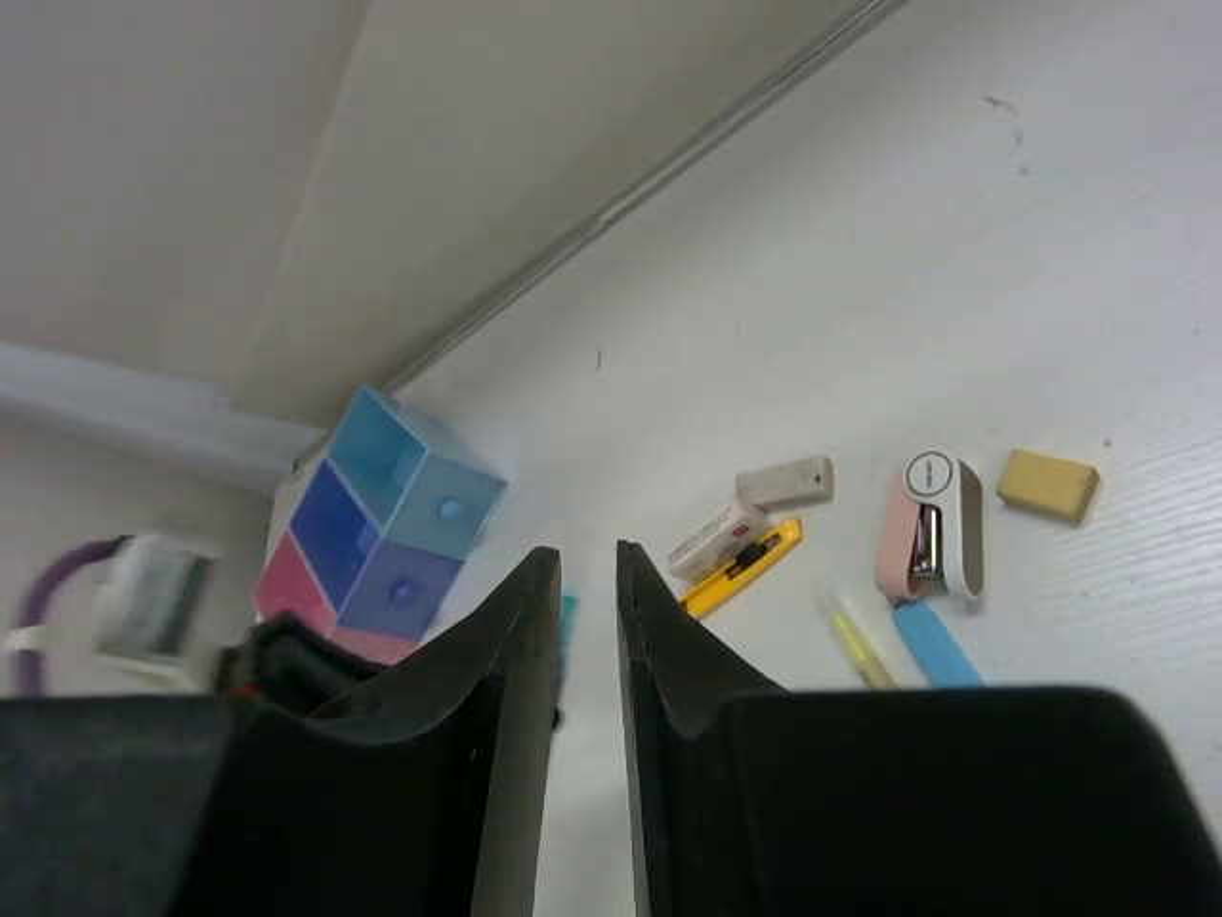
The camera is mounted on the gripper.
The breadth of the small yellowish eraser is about 23 millimetres.
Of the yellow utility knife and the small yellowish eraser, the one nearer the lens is the small yellowish eraser.
